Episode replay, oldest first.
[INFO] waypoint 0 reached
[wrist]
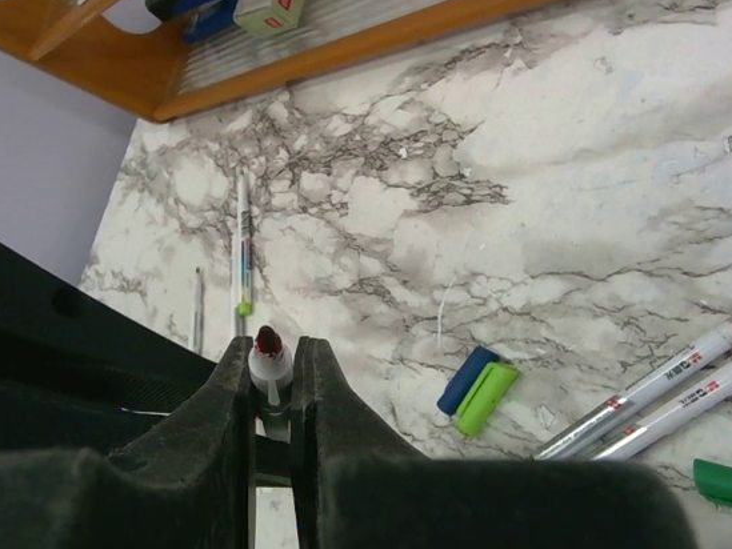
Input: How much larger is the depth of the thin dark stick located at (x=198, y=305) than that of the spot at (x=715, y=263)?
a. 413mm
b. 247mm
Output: b
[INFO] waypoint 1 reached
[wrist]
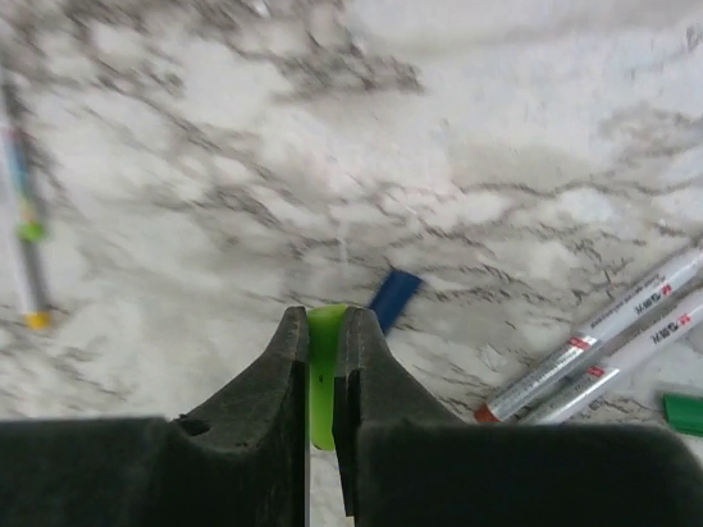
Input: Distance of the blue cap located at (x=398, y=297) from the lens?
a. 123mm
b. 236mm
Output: b
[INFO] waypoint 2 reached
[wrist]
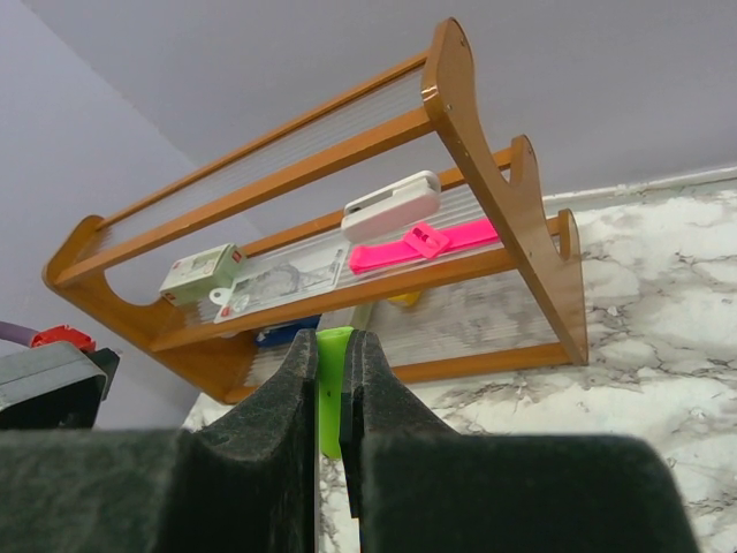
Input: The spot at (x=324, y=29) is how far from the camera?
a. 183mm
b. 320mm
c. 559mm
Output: c
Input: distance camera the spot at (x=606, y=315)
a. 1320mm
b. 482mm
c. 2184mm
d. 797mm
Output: b
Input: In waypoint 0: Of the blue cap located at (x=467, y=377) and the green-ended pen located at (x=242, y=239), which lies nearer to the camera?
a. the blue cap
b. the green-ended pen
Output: a
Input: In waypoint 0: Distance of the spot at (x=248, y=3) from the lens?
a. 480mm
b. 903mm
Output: a
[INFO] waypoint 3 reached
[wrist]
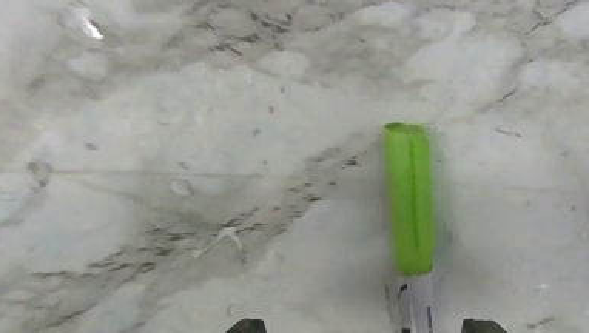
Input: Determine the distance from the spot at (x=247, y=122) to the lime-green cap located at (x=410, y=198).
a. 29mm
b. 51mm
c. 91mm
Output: b
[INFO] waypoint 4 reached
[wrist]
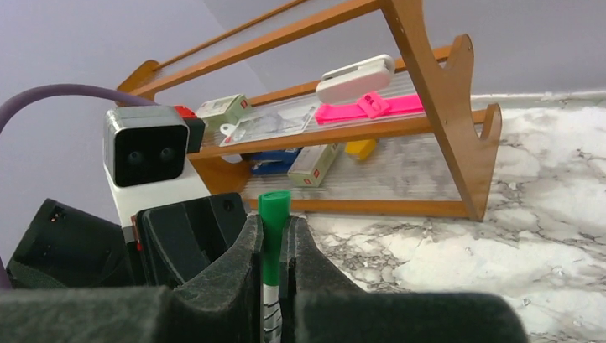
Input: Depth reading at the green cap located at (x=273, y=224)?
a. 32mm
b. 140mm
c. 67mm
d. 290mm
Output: b
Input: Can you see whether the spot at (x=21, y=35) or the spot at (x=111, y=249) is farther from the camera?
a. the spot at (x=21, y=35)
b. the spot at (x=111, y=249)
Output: a
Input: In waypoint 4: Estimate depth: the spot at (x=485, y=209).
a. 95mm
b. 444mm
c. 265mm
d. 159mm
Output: b
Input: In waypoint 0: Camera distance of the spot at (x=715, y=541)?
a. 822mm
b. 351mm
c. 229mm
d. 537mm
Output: c
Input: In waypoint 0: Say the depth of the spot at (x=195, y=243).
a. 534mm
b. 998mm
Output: a
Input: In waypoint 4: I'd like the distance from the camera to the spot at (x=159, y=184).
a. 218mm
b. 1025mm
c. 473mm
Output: a
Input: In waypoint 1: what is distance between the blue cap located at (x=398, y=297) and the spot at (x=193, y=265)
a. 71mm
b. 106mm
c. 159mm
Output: b
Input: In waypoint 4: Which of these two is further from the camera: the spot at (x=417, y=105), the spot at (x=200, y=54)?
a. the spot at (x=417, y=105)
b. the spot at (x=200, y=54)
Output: b
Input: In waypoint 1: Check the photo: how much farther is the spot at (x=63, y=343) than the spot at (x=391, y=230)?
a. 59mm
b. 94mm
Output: a
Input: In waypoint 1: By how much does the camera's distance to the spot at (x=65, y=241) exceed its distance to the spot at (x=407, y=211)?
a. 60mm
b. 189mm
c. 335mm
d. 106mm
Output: a
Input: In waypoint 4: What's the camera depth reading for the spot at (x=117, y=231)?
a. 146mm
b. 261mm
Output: b
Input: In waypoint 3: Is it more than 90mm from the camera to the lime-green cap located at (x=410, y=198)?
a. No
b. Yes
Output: b
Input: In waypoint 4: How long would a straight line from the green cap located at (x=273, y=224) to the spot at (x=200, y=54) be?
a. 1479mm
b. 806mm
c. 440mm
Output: c
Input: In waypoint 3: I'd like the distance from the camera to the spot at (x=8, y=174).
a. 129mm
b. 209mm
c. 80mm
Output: b
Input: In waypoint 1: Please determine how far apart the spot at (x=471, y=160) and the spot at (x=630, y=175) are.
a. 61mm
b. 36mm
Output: a
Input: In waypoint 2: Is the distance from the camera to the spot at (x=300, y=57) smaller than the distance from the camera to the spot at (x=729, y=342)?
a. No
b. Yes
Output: a
